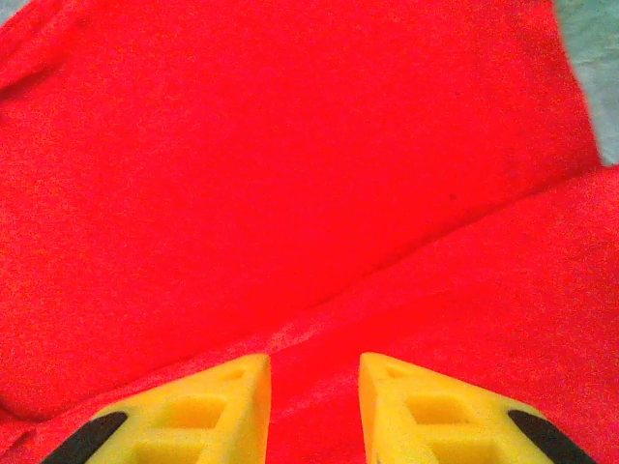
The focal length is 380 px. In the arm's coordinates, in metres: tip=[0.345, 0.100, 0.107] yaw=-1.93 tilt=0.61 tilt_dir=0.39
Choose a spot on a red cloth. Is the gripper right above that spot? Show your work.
Red cloth: at (218, 161)
Where the gripper would land: (397, 302)
Offset right in the picture: about -0.098 m
Offset up in the picture: about 0.070 m
Picture right, in the arm's axes = (cos(yaw), sin(yaw)) = (cos(-1.93), sin(-1.93)) = (-0.352, -0.936)
Picture up, in the arm's axes = (-sin(yaw), cos(yaw)) = (0.936, -0.352)
Move = offset right * picture right + offset up * picture up = -0.098 * (-0.352, -0.936) + 0.070 * (0.936, -0.352) = (0.100, 0.067) m
Target = tip + move = (0.345, 0.100) + (0.100, 0.067) = (0.445, 0.167) m
Length of the move = sqrt(0.100^2 + 0.067^2) = 0.120 m
Lined up (within 0.02 m)? 0.120 >= 0.02, so no
